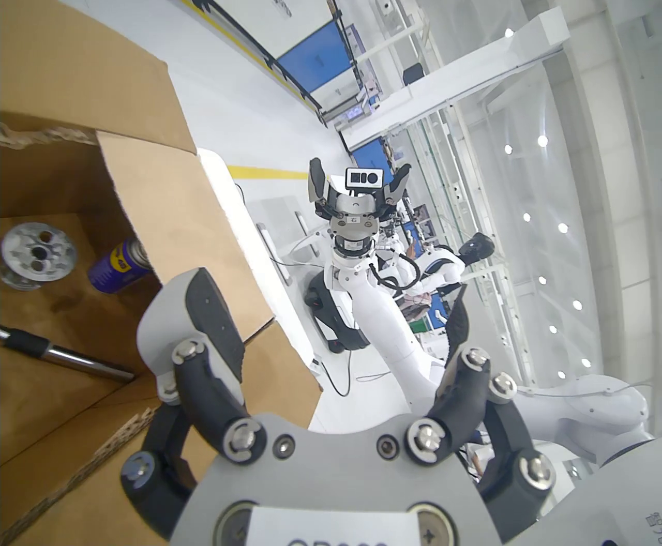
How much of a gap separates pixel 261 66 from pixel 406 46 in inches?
211.10

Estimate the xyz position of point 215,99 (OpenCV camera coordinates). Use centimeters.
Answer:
(-93.1, -131.3, 180.4)

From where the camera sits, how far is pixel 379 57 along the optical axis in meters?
6.339

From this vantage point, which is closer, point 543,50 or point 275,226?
point 275,226

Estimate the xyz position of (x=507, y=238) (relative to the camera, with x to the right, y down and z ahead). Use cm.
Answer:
(525.0, -105.4, 754.1)

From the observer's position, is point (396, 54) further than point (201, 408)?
Yes

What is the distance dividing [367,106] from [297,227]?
544.1cm

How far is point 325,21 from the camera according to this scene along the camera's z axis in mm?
2802

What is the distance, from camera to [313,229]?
8.579 feet

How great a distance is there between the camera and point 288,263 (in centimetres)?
187.4

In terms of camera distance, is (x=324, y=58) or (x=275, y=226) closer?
(x=275, y=226)

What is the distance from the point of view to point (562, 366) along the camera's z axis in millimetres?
7110

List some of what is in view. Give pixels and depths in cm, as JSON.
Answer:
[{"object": "blue can", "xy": [117, 261], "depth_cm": 25.8}]

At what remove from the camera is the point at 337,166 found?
16.614ft

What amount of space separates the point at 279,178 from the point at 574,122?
25.428 feet

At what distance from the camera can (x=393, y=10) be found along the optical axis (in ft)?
18.529

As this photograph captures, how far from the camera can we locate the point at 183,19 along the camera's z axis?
5.645 ft

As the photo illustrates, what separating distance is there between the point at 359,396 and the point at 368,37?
8.037 metres
